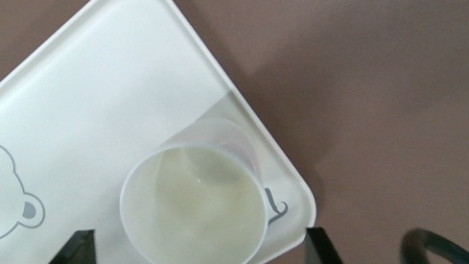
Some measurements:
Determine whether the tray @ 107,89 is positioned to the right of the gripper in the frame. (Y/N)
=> N
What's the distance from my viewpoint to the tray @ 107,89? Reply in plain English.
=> Depth: 26.4 cm.
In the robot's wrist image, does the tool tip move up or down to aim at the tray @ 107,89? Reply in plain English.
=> Up from the camera's view.
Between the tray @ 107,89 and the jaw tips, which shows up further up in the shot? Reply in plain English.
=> The tray @ 107,89 is further up in the shot.
